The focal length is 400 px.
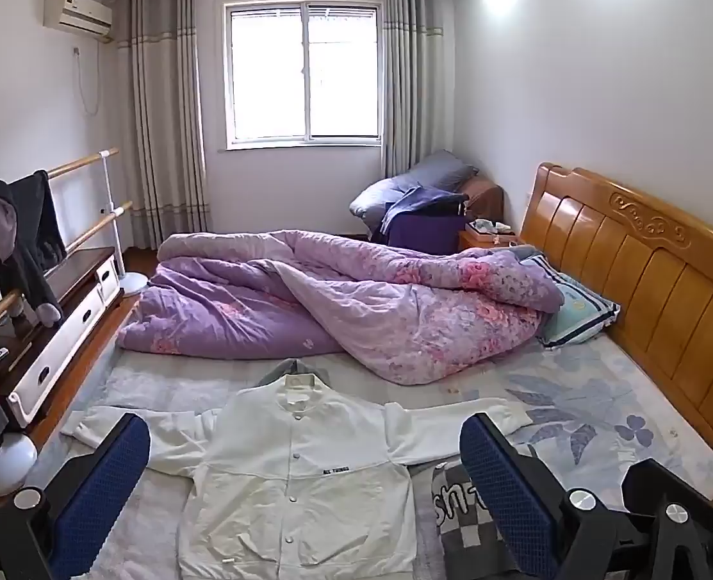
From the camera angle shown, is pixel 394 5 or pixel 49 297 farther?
pixel 394 5

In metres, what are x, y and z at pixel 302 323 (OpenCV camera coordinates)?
(-0.191, 0.119, 1.377)

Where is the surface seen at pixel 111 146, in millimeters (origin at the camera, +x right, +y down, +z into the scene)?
(-2242, -1394, 2998)

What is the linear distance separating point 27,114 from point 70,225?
0.969 m

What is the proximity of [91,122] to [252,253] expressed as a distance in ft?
7.801

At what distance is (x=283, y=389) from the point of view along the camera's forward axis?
1.132m

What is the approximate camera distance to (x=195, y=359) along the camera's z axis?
1.262 metres

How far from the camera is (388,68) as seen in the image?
3166mm

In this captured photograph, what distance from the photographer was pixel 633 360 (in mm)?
1344

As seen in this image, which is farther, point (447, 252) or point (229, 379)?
point (447, 252)

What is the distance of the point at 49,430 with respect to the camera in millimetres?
1403

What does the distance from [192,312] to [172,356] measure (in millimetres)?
190

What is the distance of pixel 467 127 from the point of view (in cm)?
329.7

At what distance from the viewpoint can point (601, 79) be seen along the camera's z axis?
61.34 inches

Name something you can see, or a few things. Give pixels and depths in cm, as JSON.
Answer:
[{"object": "white snap-button jacket", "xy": [298, 495], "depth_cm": 82.9}, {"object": "purple floral quilt", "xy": [335, 303], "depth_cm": 137.5}, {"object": "folded grey checkered garment", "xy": [480, 539], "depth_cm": 66.7}]

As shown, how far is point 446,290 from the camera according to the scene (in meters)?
1.497

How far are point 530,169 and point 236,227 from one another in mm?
2631

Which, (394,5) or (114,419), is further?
(394,5)
